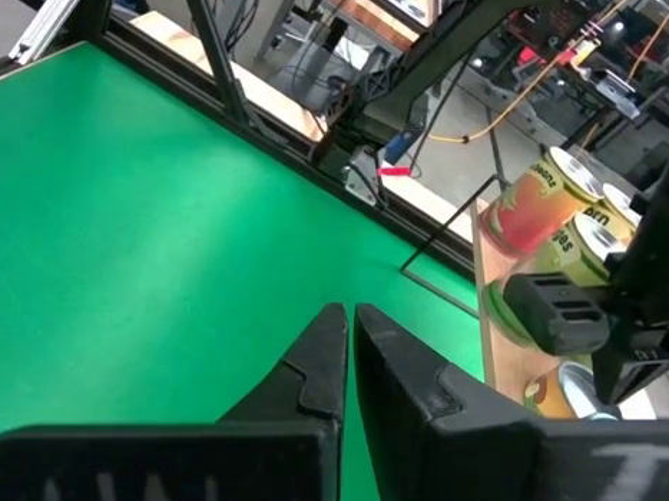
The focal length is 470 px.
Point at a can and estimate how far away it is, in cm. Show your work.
Position in the image: (555, 189)
Opposite edges: (496, 246), (584, 164)
Span in pixels = √((584 - 496)² + (246 - 164)²) = 120 px
Actual span ≈ 11.6 cm
Distance from the camera = focal length · actual span / span in pixels = 470 · 11.6 / 120 = 45.4 cm
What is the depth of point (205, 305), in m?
0.44
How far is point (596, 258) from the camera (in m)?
0.33
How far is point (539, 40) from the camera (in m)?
3.60
